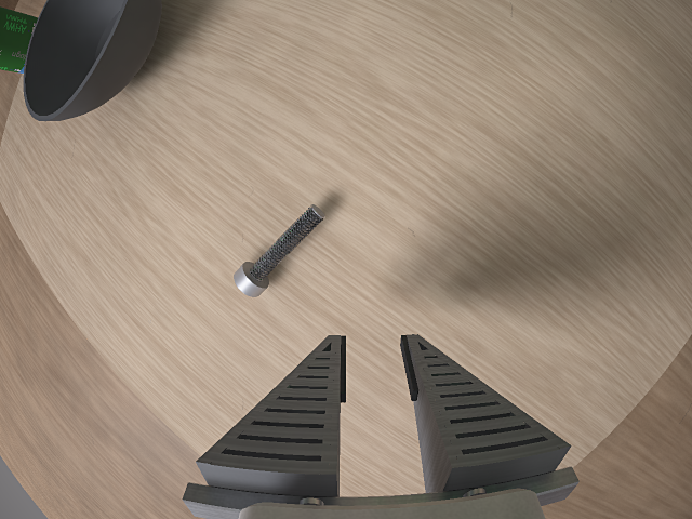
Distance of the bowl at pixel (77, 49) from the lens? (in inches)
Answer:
6.2 inches.
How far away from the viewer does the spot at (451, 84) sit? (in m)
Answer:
Close to 0.126 meters.
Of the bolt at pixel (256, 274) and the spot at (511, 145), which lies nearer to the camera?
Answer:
It looks like the spot at (511, 145) is nearer.
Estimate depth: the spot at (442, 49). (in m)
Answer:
The depth is 0.124 meters.
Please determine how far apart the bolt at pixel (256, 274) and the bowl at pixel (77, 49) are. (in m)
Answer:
I'd say 0.206 meters.
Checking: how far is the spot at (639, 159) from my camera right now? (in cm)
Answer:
It's about 10.8 centimeters away.
